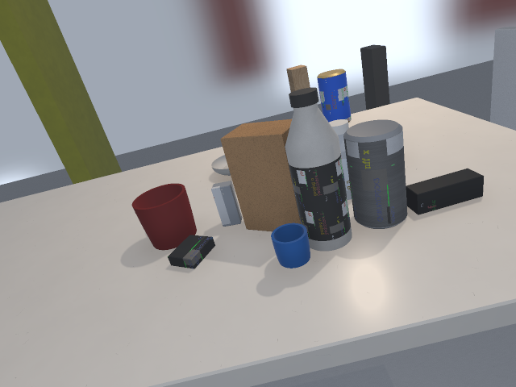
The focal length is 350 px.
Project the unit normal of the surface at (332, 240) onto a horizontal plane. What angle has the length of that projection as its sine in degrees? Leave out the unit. 89
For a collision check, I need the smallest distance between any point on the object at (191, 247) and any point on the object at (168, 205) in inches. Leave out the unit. 0.4
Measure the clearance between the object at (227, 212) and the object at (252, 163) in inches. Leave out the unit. 0.7
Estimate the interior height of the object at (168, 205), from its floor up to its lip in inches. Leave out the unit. 2.7
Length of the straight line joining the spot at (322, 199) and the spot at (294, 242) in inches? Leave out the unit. 2.2
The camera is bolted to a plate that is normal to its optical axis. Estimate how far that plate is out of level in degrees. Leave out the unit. 65
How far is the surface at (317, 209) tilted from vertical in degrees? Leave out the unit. 0
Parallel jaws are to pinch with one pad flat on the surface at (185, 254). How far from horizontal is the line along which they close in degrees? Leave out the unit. 89
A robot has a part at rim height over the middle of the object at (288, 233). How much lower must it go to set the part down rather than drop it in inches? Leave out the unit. 1.3
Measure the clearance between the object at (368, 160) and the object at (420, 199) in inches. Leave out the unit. 0.3
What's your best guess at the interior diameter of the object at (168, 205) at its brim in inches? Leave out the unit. 2.8
